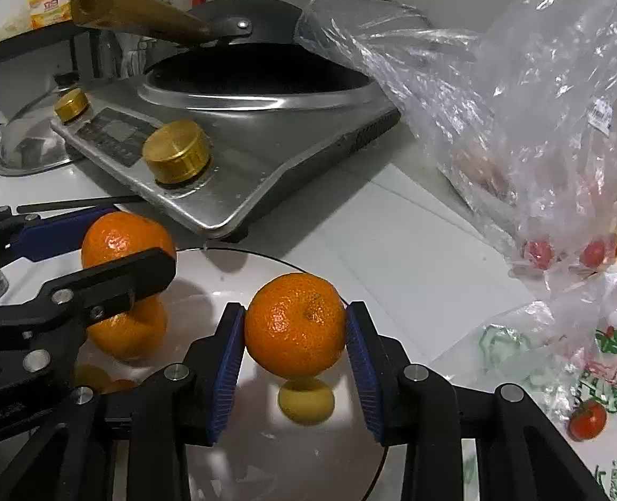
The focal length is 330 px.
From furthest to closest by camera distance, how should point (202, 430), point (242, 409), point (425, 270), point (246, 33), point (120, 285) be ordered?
1. point (246, 33)
2. point (425, 270)
3. point (242, 409)
4. point (120, 285)
5. point (202, 430)

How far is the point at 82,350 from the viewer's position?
14.7 cm

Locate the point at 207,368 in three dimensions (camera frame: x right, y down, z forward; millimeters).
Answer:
(-28, 33, 84)

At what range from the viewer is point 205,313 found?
18.6 centimetres

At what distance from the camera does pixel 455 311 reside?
0.21 m

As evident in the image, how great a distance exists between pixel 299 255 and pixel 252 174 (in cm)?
8.3

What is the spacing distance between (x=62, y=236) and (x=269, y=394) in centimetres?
12.7

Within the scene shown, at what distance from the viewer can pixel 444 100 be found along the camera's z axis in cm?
28.2

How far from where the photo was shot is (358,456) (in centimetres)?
12.0

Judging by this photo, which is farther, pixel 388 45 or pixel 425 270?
pixel 388 45

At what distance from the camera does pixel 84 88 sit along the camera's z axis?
0.37 m

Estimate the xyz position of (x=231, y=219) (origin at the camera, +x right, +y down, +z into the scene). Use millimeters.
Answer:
(-40, -16, 165)

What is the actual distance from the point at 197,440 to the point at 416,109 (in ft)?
1.04

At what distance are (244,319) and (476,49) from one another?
0.25 m

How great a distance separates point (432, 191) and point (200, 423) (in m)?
0.32

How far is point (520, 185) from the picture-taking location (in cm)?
23.7

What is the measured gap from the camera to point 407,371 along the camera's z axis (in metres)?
0.08

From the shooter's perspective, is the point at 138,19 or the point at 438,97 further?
the point at 438,97

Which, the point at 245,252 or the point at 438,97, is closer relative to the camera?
the point at 245,252

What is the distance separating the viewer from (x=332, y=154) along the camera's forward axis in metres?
0.28

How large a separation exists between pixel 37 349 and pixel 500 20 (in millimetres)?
306

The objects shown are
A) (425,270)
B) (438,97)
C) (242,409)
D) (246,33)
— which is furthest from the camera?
(246,33)

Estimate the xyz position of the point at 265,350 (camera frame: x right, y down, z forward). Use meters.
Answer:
(-0.015, 0.035, 0.109)
